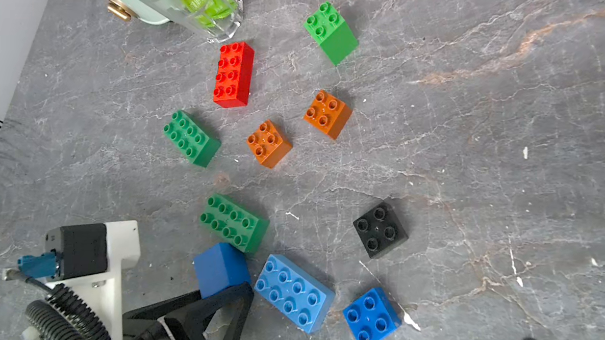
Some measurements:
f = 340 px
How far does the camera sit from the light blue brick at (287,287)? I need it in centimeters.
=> 28.9 centimeters
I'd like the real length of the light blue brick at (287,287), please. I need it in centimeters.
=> 6.7 centimeters
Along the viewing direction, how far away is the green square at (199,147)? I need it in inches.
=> 14.3 inches
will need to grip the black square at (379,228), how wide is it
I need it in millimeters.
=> 33 millimeters
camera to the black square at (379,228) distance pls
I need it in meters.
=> 0.272 meters
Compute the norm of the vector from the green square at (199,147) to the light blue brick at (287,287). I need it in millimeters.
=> 173 millimeters
